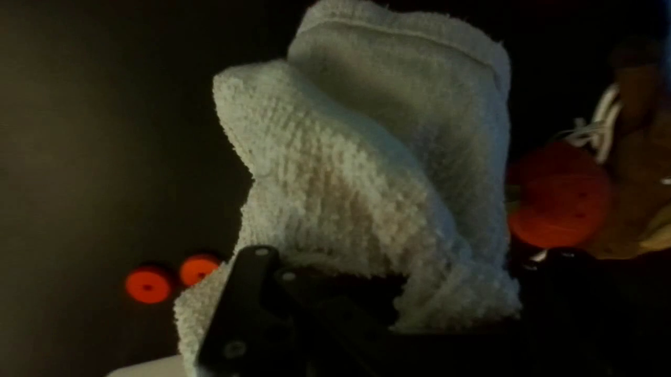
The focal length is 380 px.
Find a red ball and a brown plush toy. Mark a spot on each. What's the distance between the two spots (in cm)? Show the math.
Red ball: at (562, 181), depth: about 30.3 cm
Brown plush toy: at (635, 234), depth: about 33.0 cm
Gap in the image plane: about 9.0 cm
Depth gap = 33.0 - 30.3 = 2.7 cm
Distance = sqrt(gap in the image plane^2 + depth gap^2) = sqrt(9.0^2 + 2.7^2) = 9.4 cm
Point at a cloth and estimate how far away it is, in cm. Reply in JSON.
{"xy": [357, 176], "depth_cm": 11.8}
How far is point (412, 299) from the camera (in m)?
0.106
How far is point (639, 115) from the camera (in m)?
0.293
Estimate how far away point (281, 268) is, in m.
0.119
